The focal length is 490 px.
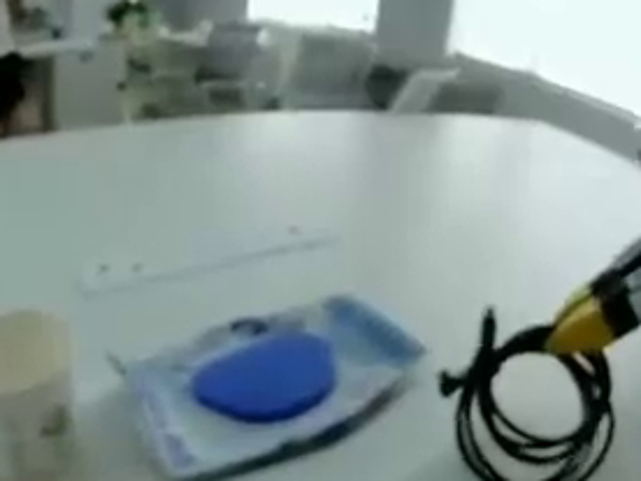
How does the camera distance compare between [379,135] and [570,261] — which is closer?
[570,261]

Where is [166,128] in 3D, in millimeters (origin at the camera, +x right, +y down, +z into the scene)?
(-307, -229, 941)

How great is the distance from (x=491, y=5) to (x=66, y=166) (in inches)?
99.13

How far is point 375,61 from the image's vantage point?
2.565 m

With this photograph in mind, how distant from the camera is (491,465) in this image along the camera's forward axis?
0.275m

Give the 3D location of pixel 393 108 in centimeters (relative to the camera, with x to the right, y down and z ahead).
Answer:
(21.5, -39.6, 142.2)

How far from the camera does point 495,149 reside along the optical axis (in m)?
1.202

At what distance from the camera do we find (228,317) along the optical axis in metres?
0.408

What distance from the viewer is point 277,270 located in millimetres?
489

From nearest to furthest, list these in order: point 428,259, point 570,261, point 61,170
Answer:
point 428,259, point 570,261, point 61,170

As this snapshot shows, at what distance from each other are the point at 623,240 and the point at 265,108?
205.5 cm

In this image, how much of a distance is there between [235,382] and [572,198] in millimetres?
865

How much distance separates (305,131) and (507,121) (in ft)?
3.427

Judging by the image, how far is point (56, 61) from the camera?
2.506m

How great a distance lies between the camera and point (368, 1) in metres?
3.184

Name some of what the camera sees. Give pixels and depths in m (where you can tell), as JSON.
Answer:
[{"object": "thin pale strip", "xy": [196, 256], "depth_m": 0.492}, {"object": "coiled black cable", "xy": [535, 419]}, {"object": "white table", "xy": [323, 205], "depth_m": 0.660}, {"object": "blue lid", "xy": [265, 384], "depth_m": 0.324}, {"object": "paper cup", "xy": [26, 391], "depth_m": 0.201}]

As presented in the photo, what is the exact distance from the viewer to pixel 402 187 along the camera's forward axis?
30.93 inches

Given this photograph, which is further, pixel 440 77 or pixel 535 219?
pixel 440 77
